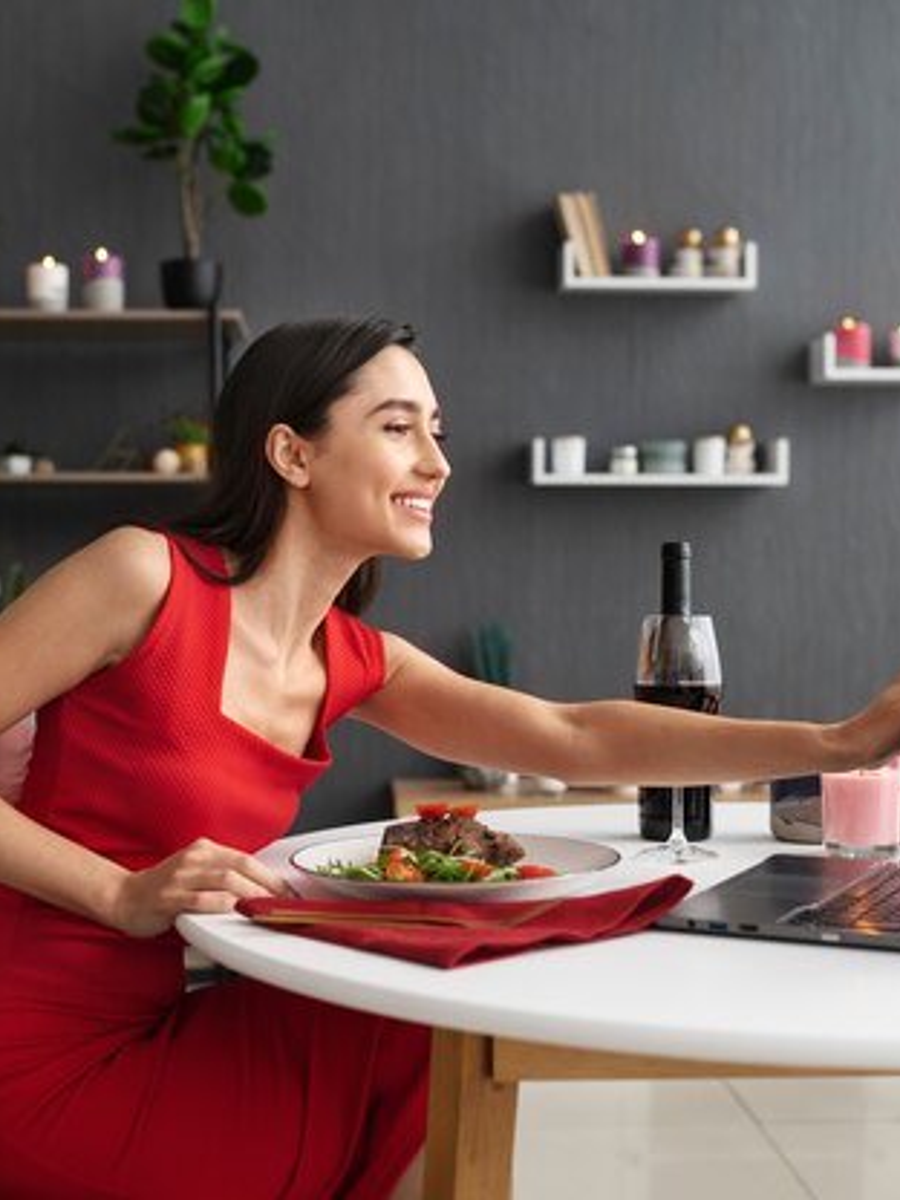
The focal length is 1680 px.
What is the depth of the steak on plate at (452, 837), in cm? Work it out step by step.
Opposite edges: (381, 839), (525, 855)
Actual span: about 11.5 cm
Apparent span = sqrt((525 - 381)^2 + (855 - 839)^2) = 145 px
Distance from the camera = focal length * actual span / apparent span = 1680 * 11.5 / 145 = 133.2 cm
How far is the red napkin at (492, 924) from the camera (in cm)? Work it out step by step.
Opposite edges: (238, 912), (694, 883)
Actual span: about 30.1 cm
Apparent span = sqrt((694 - 238)^2 + (912 - 883)^2) = 457 px
Distance from the camera = focal length * actual span / apparent span = 1680 * 30.1 / 457 = 110.7 cm
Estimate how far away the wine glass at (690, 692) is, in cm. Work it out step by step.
Opposite edges: (678, 615), (678, 862)
Actual span: about 23.9 cm
Apparent span = 862 - 615 = 247 px
Distance from the camera = focal length * actual span / apparent span = 1680 * 23.9 / 247 = 162.6 cm
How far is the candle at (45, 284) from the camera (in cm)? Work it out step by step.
Opposite edges: (48, 255), (48, 312)
Actual span: about 14.6 cm
Apparent span = 312 - 255 = 57 px
Distance from the camera = focal length * actual span / apparent span = 1680 * 14.6 / 57 = 430.3 cm
